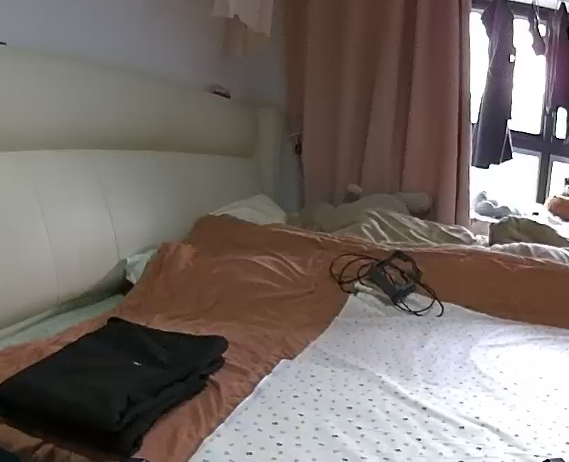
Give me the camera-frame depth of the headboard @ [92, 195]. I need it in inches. Around 40.1 inches
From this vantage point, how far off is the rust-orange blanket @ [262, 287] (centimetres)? Around 104.3 centimetres
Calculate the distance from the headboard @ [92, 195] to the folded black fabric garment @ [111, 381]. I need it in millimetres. Around 643 millimetres
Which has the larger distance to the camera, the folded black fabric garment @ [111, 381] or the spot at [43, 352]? The spot at [43, 352]
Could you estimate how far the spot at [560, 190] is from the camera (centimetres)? Around 243.0 centimetres
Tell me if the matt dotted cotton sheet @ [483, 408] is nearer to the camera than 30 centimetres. No
